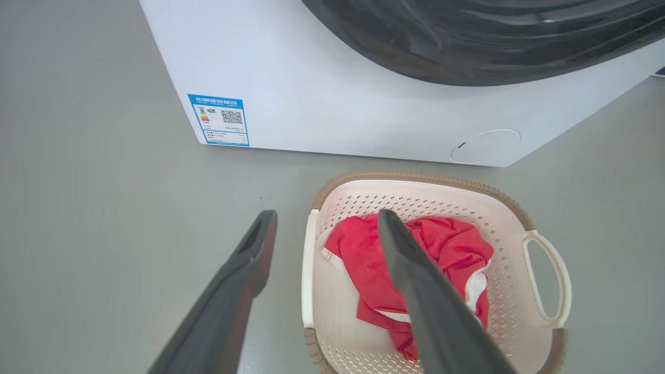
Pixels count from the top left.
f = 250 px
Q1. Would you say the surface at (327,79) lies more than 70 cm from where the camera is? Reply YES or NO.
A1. NO

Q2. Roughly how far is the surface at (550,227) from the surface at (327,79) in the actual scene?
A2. It's about 56.7 cm.

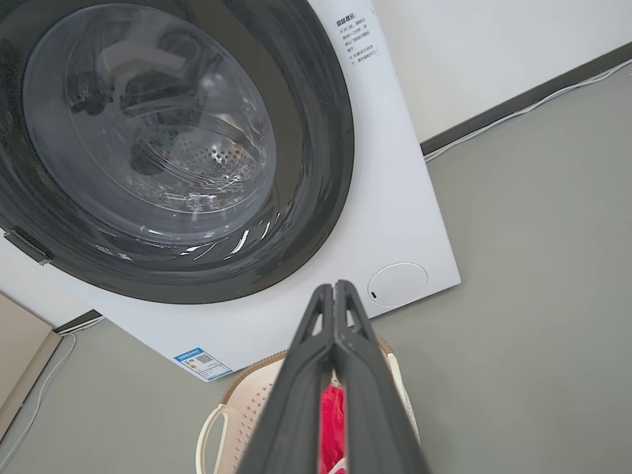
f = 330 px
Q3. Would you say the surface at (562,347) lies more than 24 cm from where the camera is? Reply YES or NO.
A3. YES

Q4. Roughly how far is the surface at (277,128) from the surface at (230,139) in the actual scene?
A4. It's about 8.7 cm.

